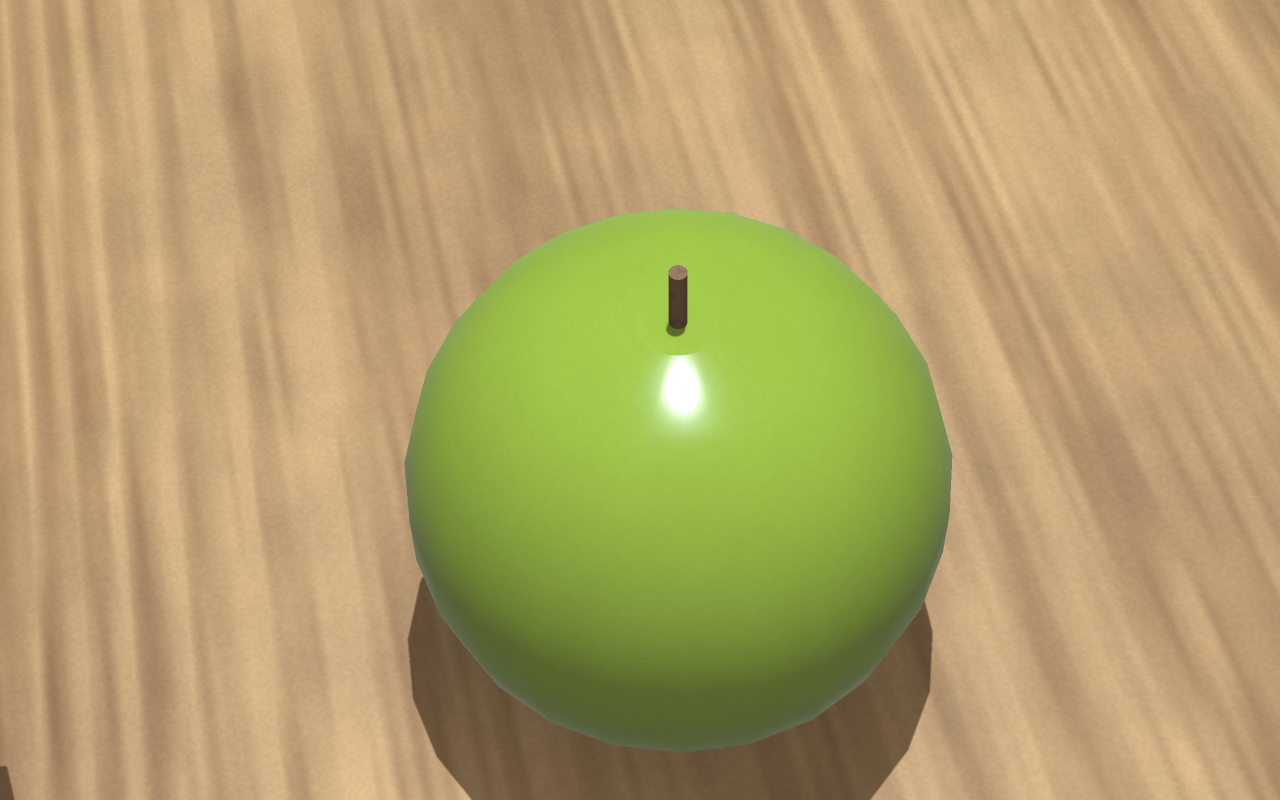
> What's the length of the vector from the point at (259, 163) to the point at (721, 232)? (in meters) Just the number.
0.134
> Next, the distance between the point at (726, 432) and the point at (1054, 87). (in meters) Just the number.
0.164
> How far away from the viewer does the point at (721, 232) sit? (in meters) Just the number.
0.308
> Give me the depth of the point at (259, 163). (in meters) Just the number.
0.411
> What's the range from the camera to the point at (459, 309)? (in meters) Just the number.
0.389
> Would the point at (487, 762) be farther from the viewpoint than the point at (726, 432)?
Yes
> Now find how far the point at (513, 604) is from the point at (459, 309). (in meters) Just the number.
0.106
